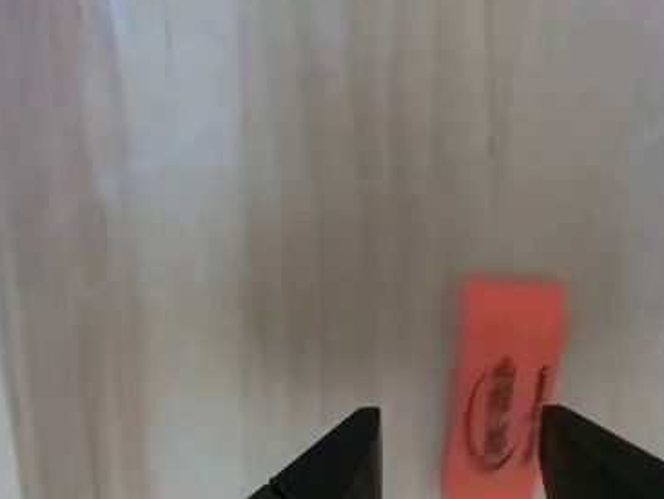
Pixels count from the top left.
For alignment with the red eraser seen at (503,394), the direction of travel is right.
